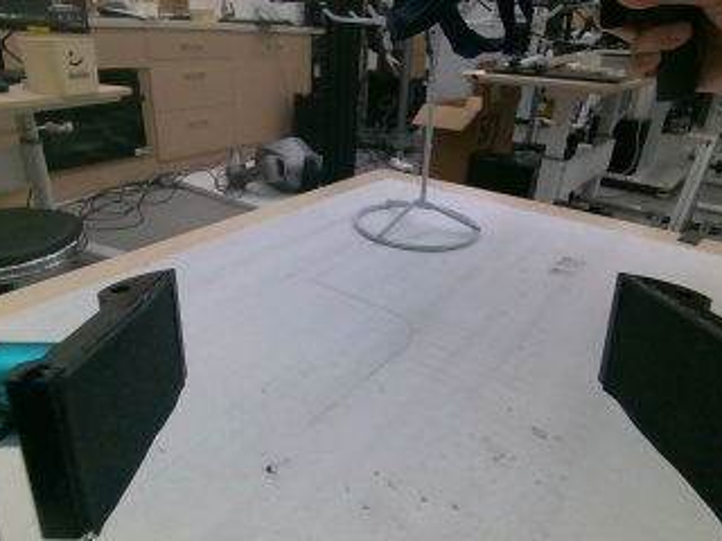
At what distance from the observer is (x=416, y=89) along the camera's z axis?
3.555 meters

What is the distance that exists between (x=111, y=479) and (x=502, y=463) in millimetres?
226

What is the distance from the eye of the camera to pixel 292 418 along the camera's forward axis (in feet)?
0.889

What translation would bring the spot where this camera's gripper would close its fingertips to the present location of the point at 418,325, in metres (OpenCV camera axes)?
(0.037, 0.033, 0.250)

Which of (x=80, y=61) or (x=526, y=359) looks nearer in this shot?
(x=526, y=359)

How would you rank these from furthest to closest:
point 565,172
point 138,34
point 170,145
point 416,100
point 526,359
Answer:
point 416,100 > point 170,145 > point 138,34 > point 565,172 > point 526,359

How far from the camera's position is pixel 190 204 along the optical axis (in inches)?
96.17

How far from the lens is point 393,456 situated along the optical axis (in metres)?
0.252

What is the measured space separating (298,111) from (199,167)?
777 millimetres

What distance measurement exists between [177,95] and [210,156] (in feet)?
1.342

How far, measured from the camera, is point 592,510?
0.229 m

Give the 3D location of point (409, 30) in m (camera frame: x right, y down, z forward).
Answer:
(0.032, -0.159, 0.325)

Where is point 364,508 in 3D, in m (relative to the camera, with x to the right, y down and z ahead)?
(0.001, 0.109, 0.223)

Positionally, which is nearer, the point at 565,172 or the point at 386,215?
the point at 386,215

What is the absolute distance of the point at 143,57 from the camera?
2.464 metres

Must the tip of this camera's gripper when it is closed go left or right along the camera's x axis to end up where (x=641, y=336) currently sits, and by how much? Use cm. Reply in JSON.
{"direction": "right", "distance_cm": 3.8}

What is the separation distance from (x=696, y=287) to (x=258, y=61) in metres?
3.034

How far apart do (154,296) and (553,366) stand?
0.992 feet

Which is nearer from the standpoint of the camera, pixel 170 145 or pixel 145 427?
pixel 145 427

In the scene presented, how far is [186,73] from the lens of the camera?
267.4 centimetres

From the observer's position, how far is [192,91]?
2741 millimetres

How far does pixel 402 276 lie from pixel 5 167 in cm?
183.5

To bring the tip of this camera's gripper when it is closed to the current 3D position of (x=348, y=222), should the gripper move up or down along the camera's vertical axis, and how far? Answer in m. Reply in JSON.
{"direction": "up", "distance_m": 0.062}

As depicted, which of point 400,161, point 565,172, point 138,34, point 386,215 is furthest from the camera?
point 400,161

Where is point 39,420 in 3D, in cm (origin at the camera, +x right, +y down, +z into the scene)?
(-3.8, 1.8, 5.5)

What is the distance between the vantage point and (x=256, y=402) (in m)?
0.280

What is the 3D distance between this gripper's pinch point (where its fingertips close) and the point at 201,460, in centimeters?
17.6
